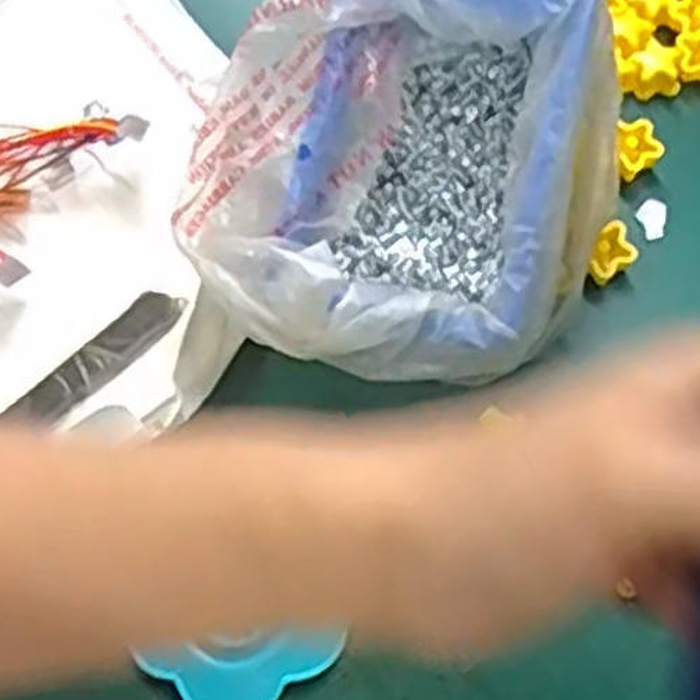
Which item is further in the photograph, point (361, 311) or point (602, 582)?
point (361, 311)

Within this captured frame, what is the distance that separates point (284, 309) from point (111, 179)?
0.482ft

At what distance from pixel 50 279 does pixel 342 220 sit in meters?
0.15

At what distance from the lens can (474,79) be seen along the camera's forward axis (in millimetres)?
432

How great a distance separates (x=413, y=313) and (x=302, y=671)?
137mm

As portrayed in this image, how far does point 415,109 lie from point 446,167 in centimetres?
2.6

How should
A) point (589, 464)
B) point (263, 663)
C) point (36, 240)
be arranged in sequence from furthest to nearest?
point (36, 240)
point (263, 663)
point (589, 464)

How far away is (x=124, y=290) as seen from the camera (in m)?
0.48

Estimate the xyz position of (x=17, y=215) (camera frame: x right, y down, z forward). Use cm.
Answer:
(-14.5, -5.8, 47.0)

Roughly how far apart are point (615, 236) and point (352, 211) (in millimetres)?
116

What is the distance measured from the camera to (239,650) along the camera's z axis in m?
0.38

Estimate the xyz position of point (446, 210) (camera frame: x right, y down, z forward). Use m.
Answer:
(0.039, -0.056, 0.426)

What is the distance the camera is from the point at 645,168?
46.4 centimetres

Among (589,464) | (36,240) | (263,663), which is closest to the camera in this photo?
(589,464)

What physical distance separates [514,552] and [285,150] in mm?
241

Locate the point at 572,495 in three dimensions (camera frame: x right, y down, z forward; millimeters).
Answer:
(40, 26, 183)

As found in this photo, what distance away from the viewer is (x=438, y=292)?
0.39 m

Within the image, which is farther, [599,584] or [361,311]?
[361,311]

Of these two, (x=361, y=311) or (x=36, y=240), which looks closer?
(x=361, y=311)

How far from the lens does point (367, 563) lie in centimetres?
20.8

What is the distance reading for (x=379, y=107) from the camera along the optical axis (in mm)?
423

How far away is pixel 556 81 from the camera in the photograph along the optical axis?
0.39 meters

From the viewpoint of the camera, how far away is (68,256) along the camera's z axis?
1.564 ft
